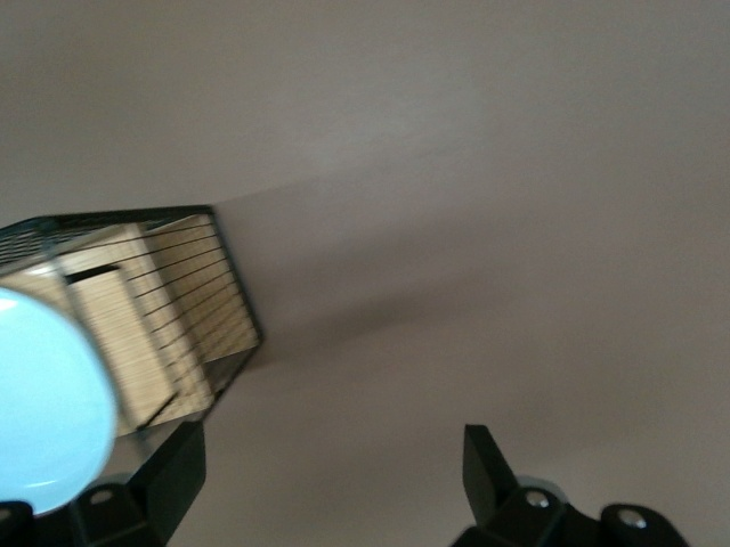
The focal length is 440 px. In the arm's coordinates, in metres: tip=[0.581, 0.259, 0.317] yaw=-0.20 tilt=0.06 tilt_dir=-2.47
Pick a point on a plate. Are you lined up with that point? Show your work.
Plate: at (46, 400)
Spot straight below the gripper: (366, 281)
Offset right in the picture ≈ -0.226 m
Offset up in the picture ≈ -0.052 m
Picture right, in the arm's axes = (cos(yaw), sin(yaw)) = (cos(-0.20), sin(-0.20)) = (0.980, -0.199)
Picture up, in the arm's axes = (-sin(yaw), cos(yaw)) = (0.199, 0.980)
Move = offset right × picture right + offset up × picture up = -0.226 × (0.980, -0.199) + (-0.052) × (0.199, 0.980) = (-0.232, -0.006) m
Goal = tip + move = (0.581, 0.259) + (-0.232, -0.006) = (0.349, 0.253) m
Distance to move = √((-0.232)² + (-0.006)²) = 0.232 m
Lined up (within 0.02 m)? 0.232 ≥ 0.02, so no
